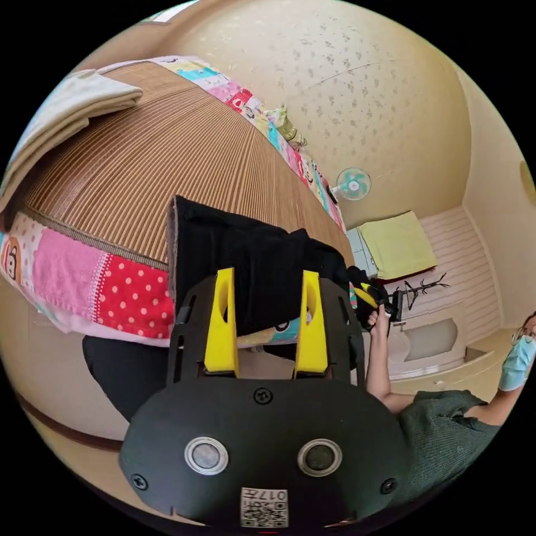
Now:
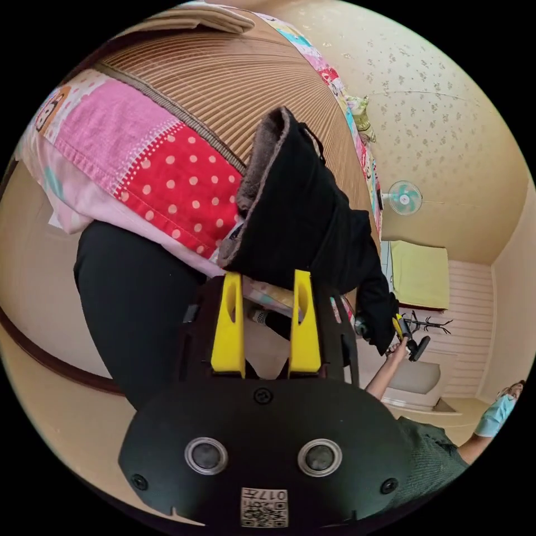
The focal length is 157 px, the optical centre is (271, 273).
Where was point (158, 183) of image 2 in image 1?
[115, 307]
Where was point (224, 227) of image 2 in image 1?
[168, 316]
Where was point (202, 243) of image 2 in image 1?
[160, 331]
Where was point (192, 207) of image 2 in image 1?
[142, 314]
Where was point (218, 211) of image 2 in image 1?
[159, 307]
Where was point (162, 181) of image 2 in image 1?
[117, 305]
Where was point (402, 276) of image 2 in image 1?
[381, 253]
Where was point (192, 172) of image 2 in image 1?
[132, 290]
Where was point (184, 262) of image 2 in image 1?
[154, 346]
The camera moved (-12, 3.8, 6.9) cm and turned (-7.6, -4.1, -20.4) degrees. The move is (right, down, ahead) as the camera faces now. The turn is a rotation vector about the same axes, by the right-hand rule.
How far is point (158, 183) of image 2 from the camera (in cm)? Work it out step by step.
In image 1: (115, 307)
Lens distortion: too large to triangulate
Estimated depth ≈ 12.8 cm
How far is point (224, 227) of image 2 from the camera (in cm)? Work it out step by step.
In image 1: (168, 316)
Lens distortion: too large to triangulate
Estimated depth ≈ 19.6 cm
